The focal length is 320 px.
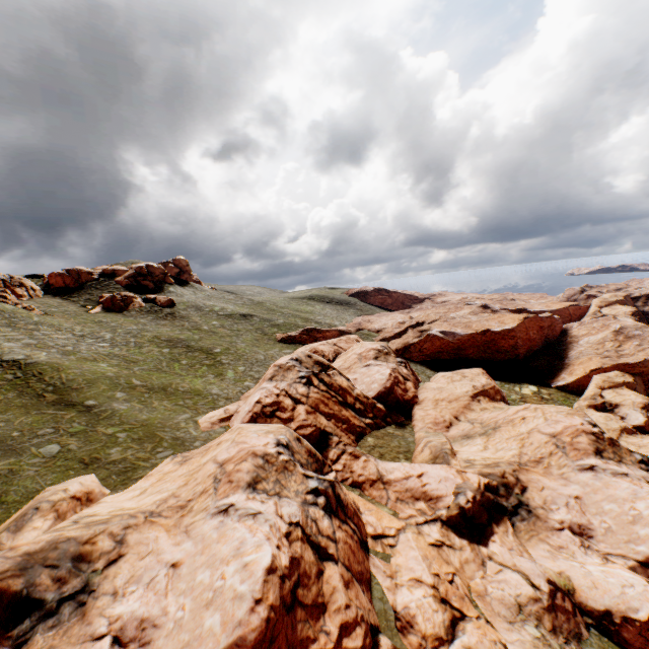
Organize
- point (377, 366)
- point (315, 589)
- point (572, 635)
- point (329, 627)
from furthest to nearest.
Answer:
point (377, 366)
point (572, 635)
point (315, 589)
point (329, 627)

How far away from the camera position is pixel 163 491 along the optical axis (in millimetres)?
20016

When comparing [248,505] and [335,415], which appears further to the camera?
[335,415]

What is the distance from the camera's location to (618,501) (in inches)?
894

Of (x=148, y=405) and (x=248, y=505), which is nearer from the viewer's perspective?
(x=248, y=505)

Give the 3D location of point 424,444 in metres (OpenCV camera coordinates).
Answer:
(9.62, 11.58, 31.27)

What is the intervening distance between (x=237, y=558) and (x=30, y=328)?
4690 cm

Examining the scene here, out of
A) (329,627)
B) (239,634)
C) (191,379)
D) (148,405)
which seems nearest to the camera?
(239,634)

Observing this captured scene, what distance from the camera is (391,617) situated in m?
17.3

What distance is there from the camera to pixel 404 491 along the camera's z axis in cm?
2567

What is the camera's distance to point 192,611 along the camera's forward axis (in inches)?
504

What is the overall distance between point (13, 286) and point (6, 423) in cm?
4214

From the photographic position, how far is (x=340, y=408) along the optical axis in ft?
111

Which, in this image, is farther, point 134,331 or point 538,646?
point 134,331

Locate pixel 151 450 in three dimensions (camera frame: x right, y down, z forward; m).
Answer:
(-14.14, 10.33, 26.55)

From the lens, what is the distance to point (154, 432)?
2875 cm

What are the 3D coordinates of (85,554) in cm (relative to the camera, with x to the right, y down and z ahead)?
(-1132, 1088, 1538)

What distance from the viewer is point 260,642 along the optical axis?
11.1m

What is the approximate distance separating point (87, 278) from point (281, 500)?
70869 millimetres

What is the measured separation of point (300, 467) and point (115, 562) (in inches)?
389

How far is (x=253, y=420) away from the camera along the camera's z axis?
28.5 m

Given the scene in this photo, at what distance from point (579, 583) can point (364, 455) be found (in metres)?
15.4

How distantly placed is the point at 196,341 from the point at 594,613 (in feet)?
171
